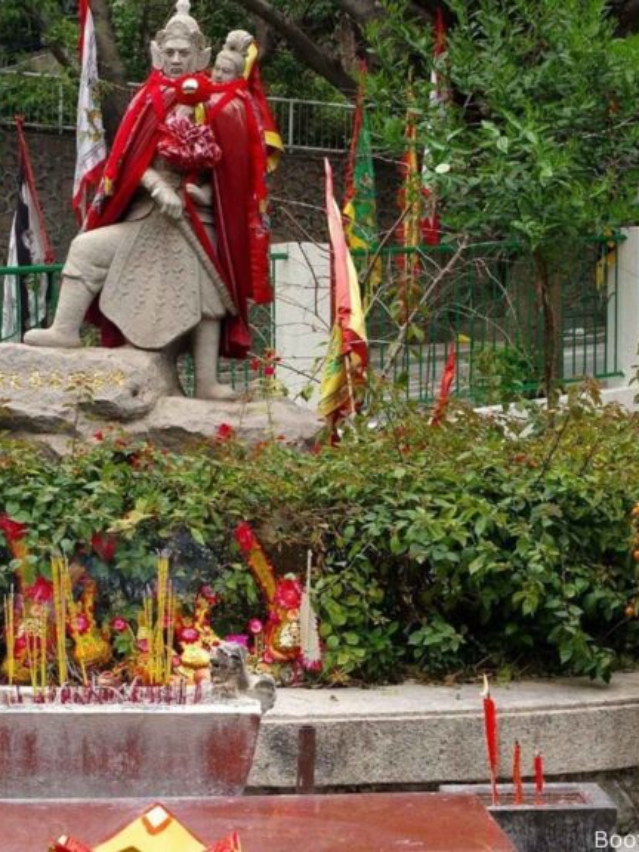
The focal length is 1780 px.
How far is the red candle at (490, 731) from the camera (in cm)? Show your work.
Edge pixels: (486, 675), (493, 803)
Real size ≈ 31.1 cm
Apparent size = √((493 - 486)² + (803 - 675)²) = 128 px
Distance = focal length · real size / apparent size = 1780 · 31.1 / 128 = 432.5 cm
